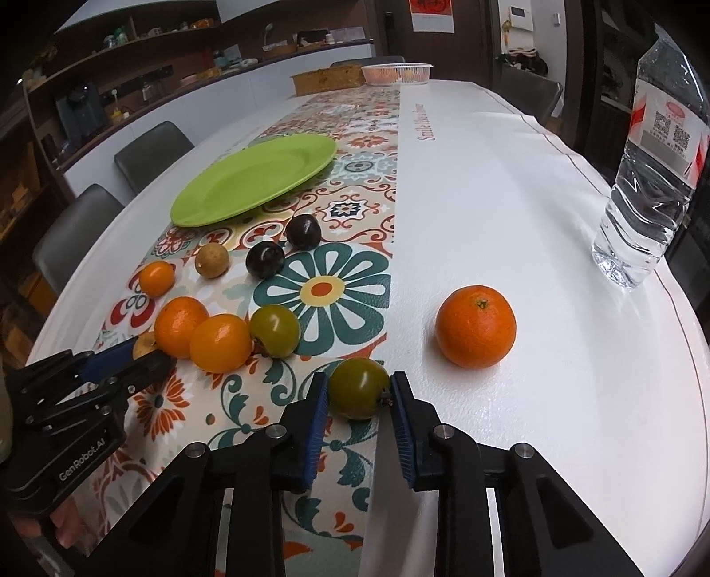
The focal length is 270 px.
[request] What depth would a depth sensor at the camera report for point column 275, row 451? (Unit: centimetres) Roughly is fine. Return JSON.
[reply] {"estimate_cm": 7}
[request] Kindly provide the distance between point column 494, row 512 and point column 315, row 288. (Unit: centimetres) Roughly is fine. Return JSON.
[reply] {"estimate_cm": 16}
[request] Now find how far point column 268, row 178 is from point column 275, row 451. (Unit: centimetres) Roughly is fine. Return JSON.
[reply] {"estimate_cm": 31}
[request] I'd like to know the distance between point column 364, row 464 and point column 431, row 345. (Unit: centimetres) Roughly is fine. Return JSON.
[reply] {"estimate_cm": 7}
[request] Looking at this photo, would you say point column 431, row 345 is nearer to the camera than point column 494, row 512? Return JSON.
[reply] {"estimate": false}
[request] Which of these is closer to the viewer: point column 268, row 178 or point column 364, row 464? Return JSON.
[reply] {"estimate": "point column 364, row 464"}
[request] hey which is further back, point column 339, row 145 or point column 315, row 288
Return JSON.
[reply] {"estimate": "point column 339, row 145"}
